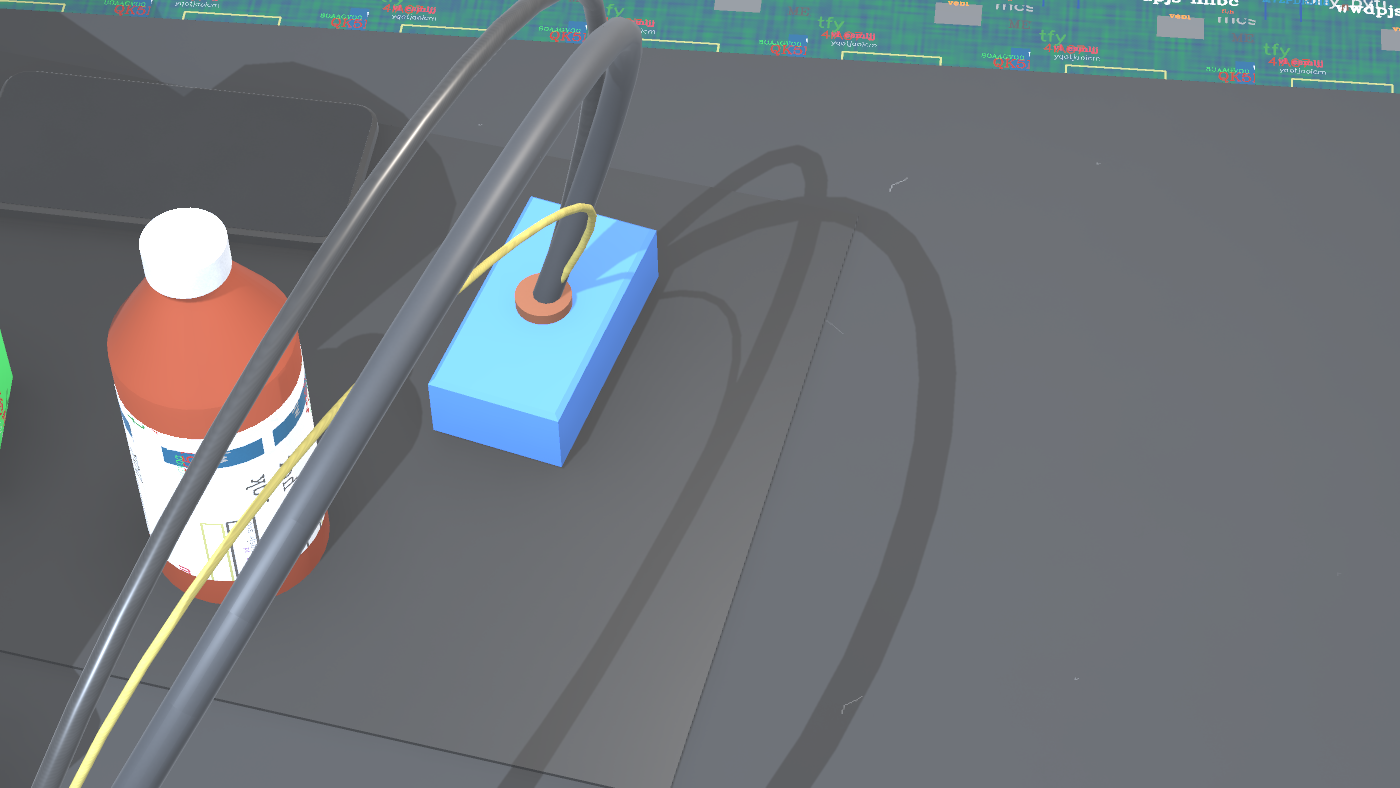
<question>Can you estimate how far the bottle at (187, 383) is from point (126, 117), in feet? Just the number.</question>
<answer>0.9</answer>
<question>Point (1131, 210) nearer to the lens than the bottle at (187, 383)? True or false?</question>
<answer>False</answer>
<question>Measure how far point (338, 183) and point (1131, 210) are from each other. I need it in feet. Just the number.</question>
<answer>1.1</answer>
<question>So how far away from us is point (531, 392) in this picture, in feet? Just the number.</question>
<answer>4.4</answer>
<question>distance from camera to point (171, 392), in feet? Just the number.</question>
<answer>4.0</answer>
